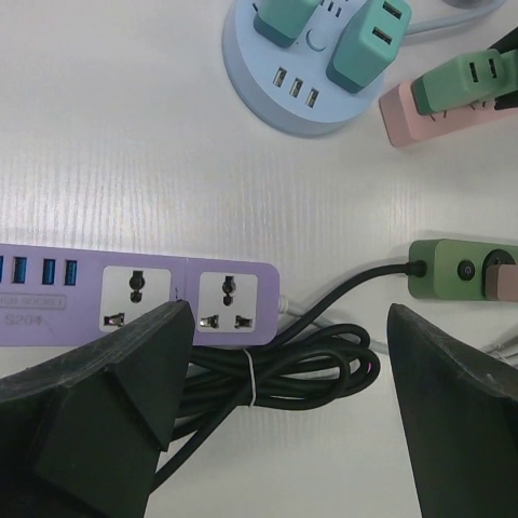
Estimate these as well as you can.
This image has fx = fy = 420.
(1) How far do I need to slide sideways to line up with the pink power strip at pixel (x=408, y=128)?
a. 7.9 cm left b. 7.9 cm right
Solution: b.
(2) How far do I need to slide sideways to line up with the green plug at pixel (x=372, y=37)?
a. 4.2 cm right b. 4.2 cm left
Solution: a.
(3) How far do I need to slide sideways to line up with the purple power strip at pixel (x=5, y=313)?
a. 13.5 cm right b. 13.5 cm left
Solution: b.
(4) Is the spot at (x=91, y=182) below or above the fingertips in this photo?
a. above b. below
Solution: a.
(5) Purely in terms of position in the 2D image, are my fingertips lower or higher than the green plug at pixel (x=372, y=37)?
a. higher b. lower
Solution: b.
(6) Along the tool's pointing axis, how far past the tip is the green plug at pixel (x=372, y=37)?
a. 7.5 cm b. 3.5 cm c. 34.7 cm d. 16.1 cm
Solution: d.
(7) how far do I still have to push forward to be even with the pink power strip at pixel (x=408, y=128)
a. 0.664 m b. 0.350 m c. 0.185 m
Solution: c.
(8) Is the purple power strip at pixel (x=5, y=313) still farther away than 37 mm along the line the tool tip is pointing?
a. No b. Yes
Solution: a.
